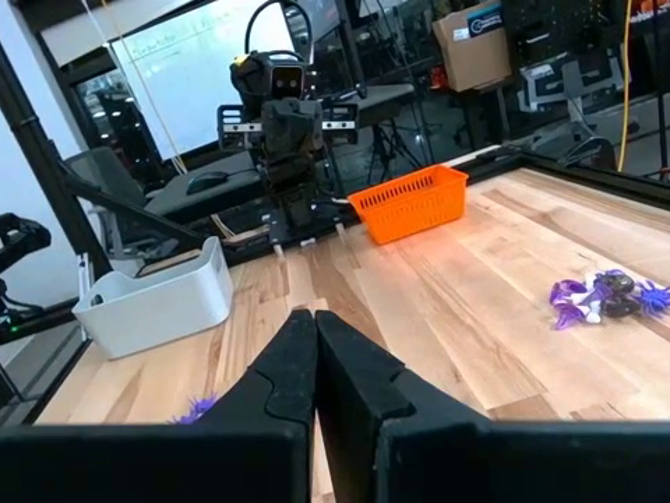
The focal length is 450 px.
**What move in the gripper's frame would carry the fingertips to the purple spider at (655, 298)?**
Right 28.3 centimeters, down 10.0 centimeters and forward 21.7 centimeters

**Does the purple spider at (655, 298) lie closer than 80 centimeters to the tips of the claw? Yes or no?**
Yes

